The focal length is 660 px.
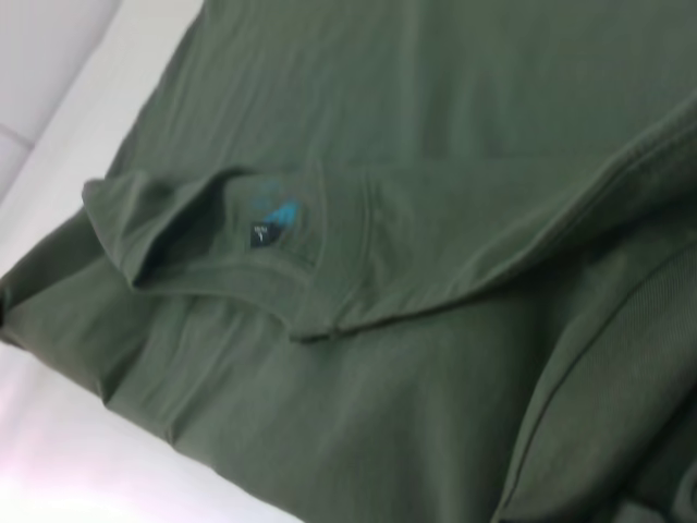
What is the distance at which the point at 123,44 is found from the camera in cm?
80.7

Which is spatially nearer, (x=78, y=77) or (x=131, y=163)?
(x=131, y=163)

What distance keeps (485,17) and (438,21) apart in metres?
0.04

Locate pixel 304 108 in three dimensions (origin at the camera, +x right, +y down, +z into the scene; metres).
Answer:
(-0.033, -0.101, 0.430)

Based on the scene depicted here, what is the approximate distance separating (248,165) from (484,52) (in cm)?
17.7

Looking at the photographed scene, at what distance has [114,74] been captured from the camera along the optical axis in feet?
2.51

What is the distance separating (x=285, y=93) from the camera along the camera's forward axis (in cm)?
45.4

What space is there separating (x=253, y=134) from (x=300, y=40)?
0.08 m

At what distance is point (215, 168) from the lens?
18.22 inches

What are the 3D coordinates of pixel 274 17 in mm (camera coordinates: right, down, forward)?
(-63, -192, 520)

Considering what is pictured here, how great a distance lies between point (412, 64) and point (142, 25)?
0.54 metres

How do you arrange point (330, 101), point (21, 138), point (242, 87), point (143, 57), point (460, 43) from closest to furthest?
point (460, 43)
point (330, 101)
point (242, 87)
point (143, 57)
point (21, 138)

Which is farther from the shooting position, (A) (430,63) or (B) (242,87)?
(B) (242,87)

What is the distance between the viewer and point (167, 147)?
54.5 centimetres

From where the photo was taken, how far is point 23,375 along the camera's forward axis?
514 millimetres

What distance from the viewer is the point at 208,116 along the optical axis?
519mm

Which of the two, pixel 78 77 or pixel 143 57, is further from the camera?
pixel 78 77

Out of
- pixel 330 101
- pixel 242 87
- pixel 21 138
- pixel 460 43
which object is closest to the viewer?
pixel 460 43

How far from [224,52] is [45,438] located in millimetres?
330

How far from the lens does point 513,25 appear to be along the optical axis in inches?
12.79

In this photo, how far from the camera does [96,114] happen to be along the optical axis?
2.404ft

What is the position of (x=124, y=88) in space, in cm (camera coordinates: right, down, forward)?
(-24.5, -18.5, 70.8)

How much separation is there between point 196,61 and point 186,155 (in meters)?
0.13
